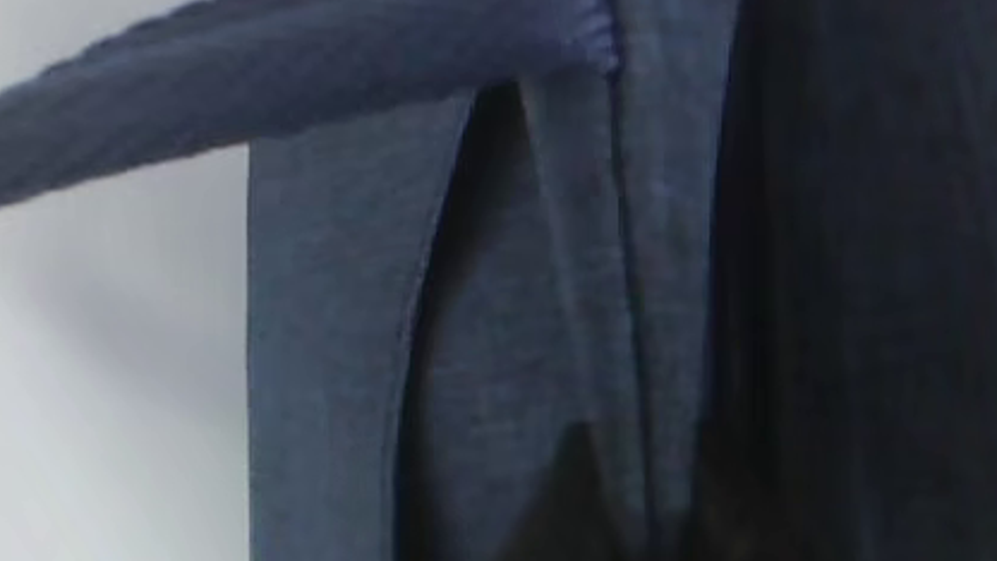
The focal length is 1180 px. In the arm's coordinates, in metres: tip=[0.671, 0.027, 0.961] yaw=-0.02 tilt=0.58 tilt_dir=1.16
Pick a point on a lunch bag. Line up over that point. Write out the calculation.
Lunch bag: pixel (816, 257)
Where the gripper would land: (461, 440)
Gap right in the image ≈ 0.013 m
Gap up in the image ≈ 0.025 m
Image right, in the arm's axes = (cos(yaw), sin(yaw)) = (cos(-0.02), sin(-0.02)) = (1.000, -0.020)
Image up, in the arm's axes = (-sin(yaw), cos(yaw)) = (0.020, 1.000)
Move = gap right × image right + gap up × image up = 0.013 × (1.000, -0.020) + 0.025 × (0.020, 1.000) = (0.013, 0.025) m
Goal = tip + move = (0.671, 0.027) + (0.013, 0.025) = (0.684, 0.052) m
Length of the move = √(0.013² + 0.025²) = 0.028 m
Lined up before the move (within 0.02 m)? 0.028 ≥ 0.02, so no
